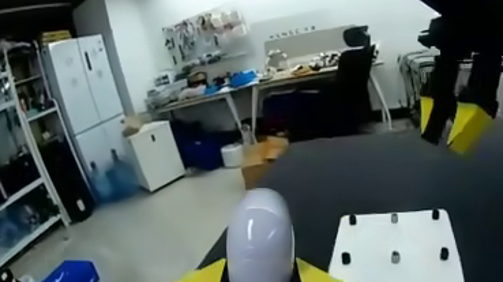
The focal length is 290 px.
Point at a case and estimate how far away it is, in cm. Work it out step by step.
Position in the image: (261, 243)
Edges: (226, 255), (293, 255)
Span in the image = 293 - 226 = 67 px
Actual span ≈ 2.2 cm
Distance = focal length × actual span / span in the image = 290 × 2.2 / 67 = 9.5 cm
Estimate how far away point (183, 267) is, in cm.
156.1
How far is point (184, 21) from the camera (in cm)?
329.3
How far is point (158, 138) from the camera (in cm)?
268.7
